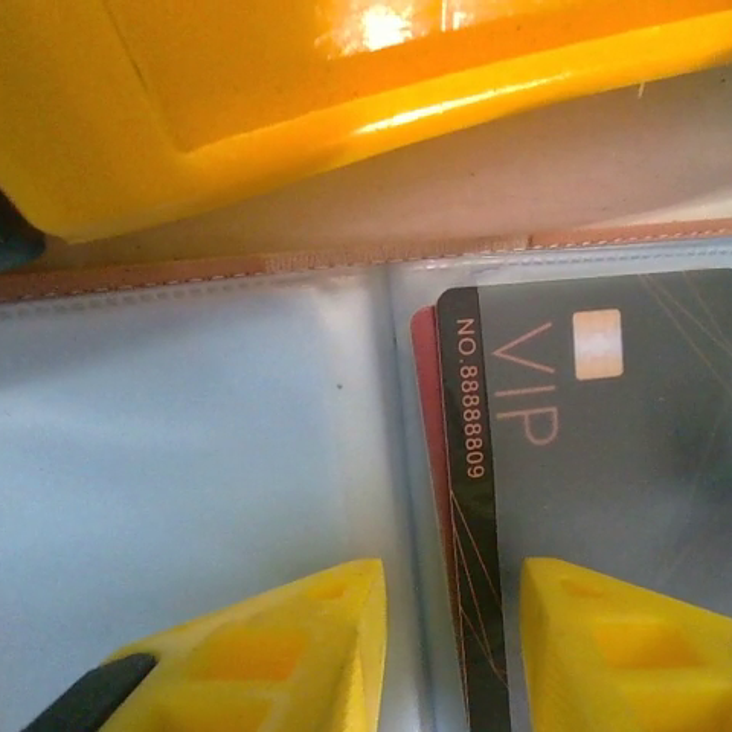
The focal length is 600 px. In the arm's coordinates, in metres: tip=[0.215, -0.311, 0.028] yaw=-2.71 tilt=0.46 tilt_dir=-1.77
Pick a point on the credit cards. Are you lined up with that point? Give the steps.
Credit cards: pixel (610, 443)
Where the gripper would land: (449, 582)
Offset right in the picture ≈ 0.028 m
Offset up in the picture ≈ 0.021 m
Picture right, in the arm's axes = (cos(yaw), sin(yaw)) = (cos(-2.71), sin(-2.71)) = (-0.908, -0.418)
Picture up, in the arm's axes = (-sin(yaw), cos(yaw)) = (0.418, -0.908)
Move = offset right · picture right + offset up · picture up = 0.028 · (-0.908, -0.418) + 0.021 · (0.418, -0.908) = (-0.017, -0.031) m
Goal = tip + move = (0.215, -0.311) + (-0.017, -0.031) = (0.198, -0.342) m
Length of the move = √((-0.017)² + (-0.031)²) = 0.035 m
Lined up (within 0.02 m)? 0.035 ≥ 0.02, so no
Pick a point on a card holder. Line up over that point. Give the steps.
Card holder: pixel (183, 458)
Where the gripper would land: (449, 582)
Offset right in the picture ≈ -0.039 m
Offset up in the picture ≈ 0.022 m
Picture right, in the arm's axes = (cos(yaw), sin(yaw)) = (cos(-2.71), sin(-2.71)) = (-0.908, -0.418)
Picture up, in the arm's axes = (-sin(yaw), cos(yaw)) = (0.418, -0.908)
Move = offset right · picture right + offset up · picture up = -0.039 · (-0.908, -0.418) + 0.022 · (0.418, -0.908) = (0.045, -0.004) m
Goal = tip + move = (0.215, -0.311) + (0.045, -0.004) = (0.260, -0.315) m
Length of the move = √(0.045² + (-0.004)²) = 0.045 m
Lined up to begin with (within 0.02 m)? 0.045 ≥ 0.02, so no
